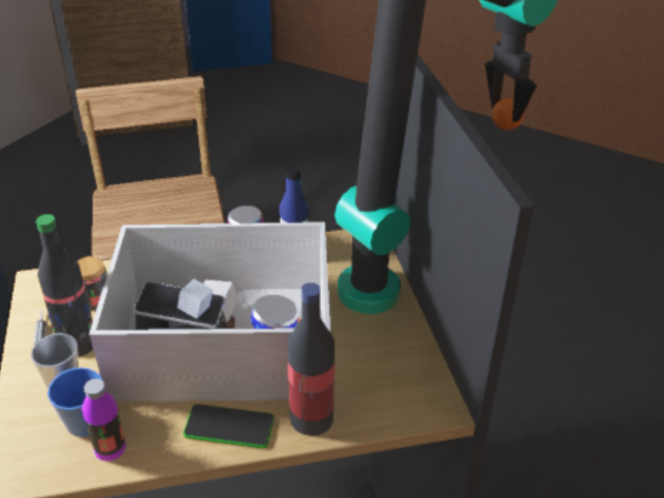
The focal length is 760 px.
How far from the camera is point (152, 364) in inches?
51.47

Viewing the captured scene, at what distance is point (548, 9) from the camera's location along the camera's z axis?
4.607 ft

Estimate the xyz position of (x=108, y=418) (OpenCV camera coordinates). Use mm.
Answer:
(-356, 270, 1209)

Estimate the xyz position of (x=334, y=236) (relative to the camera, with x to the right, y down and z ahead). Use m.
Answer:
(0.004, -0.028, 1.747)

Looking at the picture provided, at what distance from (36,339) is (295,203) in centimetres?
57.5

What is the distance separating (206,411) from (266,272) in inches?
13.37

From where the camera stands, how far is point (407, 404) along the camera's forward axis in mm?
1375

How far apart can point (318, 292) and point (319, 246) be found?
389 millimetres

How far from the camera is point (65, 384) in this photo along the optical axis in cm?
130.7

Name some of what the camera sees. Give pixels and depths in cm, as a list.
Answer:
- bottle (311, 368): 121.1 cm
- cup (55, 354): 137.6 cm
- phone (168, 304): 140.2 cm

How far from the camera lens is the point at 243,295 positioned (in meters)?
1.584

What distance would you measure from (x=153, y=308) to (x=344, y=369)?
0.370 metres

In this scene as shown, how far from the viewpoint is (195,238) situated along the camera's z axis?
150.8 cm

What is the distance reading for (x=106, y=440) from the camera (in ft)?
4.050

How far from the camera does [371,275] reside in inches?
59.75
